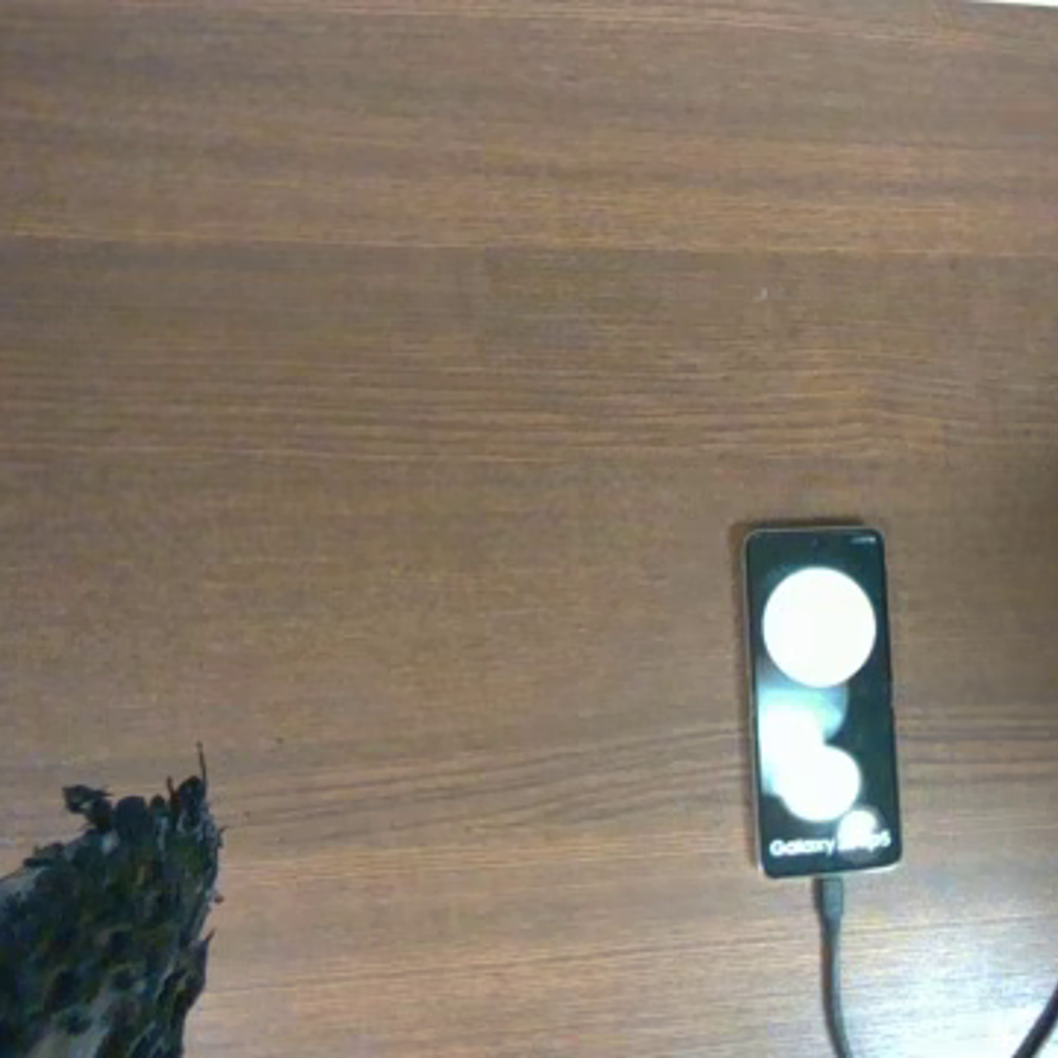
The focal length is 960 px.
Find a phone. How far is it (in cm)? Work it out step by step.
Position in the image: (827, 794)
Endpoints: (810, 527), (830, 870)
Size in pixels = √((830 − 810)² + (870 − 527)²) = 344 px
True size ≈ 16.4 cm
Depth = focal length × true size / size in pixels = 960 × 16.4 / 344 = 45.8 cm
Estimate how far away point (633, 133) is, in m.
0.480
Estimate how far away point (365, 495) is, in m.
0.441
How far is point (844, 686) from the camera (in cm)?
46.3
